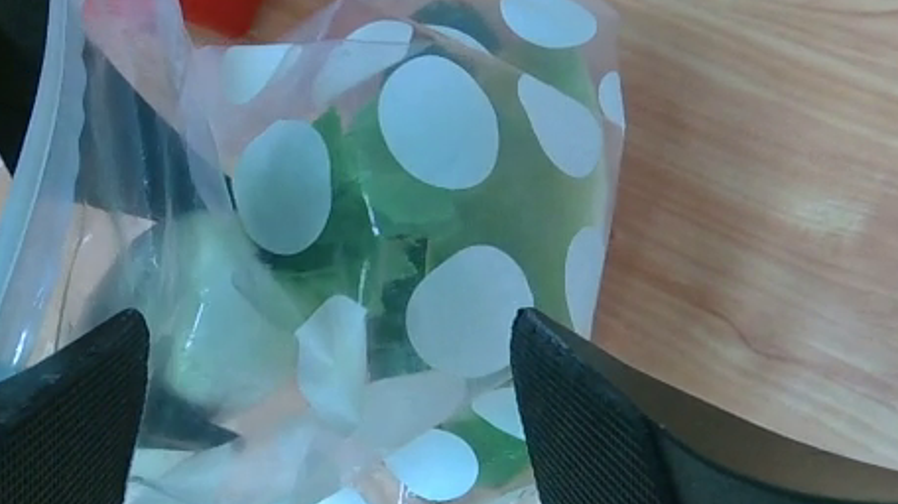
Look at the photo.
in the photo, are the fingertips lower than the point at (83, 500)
no
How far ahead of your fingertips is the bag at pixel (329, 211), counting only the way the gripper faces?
2.3 centimetres
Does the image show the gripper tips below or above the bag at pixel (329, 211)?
below
